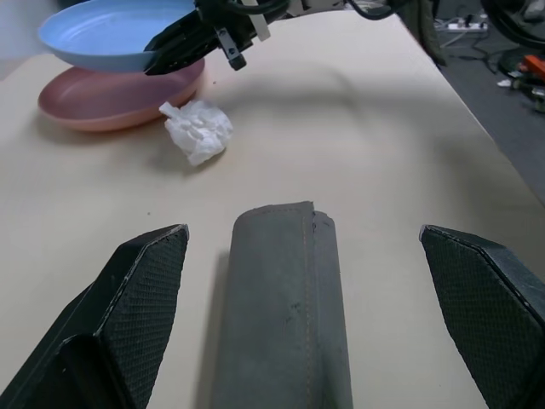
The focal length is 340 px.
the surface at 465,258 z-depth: 79 mm
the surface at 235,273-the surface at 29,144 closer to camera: the surface at 235,273
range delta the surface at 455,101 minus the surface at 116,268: 246 mm
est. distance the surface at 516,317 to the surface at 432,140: 248 mm
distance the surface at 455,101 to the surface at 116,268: 341 mm
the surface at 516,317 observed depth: 62 mm
